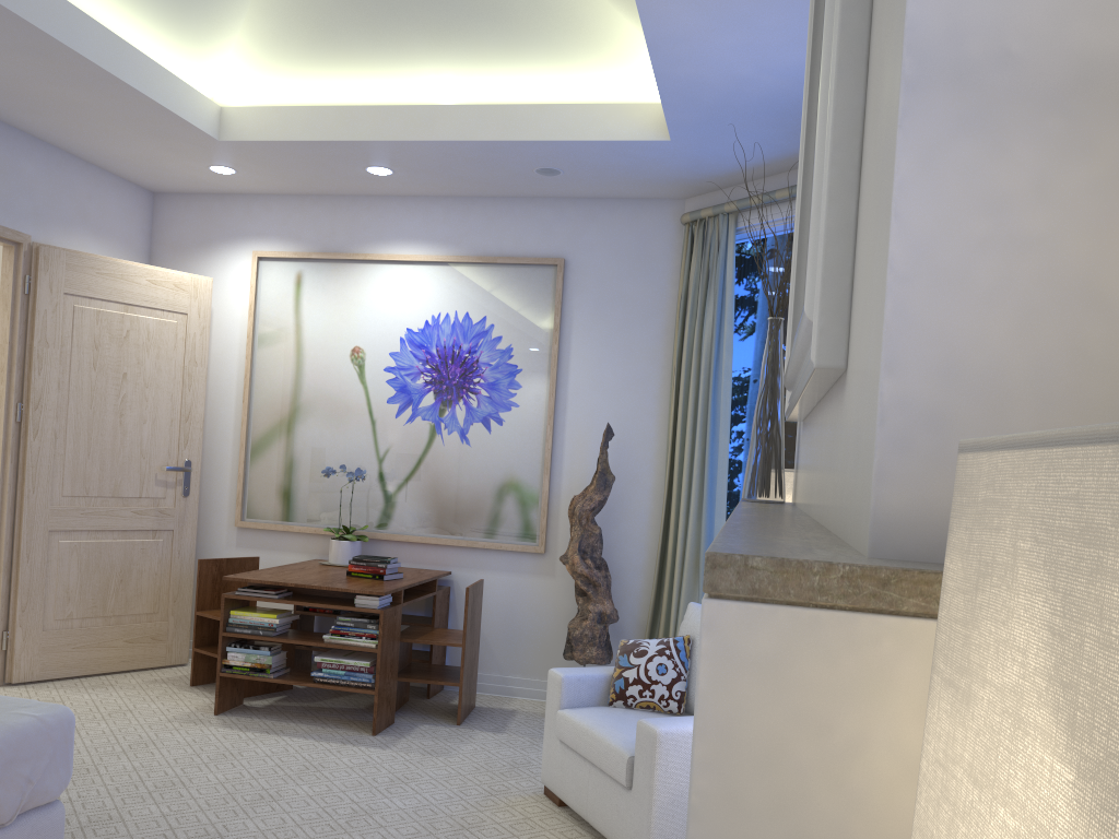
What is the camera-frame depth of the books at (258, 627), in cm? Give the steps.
Edges: (226, 627), (289, 628)
Physical size across the view ≈ 27.7 cm
Apparent size = √((289 - 226)² + (628 - 627)²) = 63 px
Focal length ≈ 970 px
Distance = focal length · physical size / apparent size = 970 · 27.7 / 63 = 426.5 cm
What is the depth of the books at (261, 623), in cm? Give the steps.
Edges: (228, 622), (290, 626)
Physical size across the view ≈ 27.3 cm
Apparent size = √((290 - 228)² + (626 - 622)²) = 62 px
Distance = focal length · physical size / apparent size = 970 · 27.3 / 62 = 427.1 cm
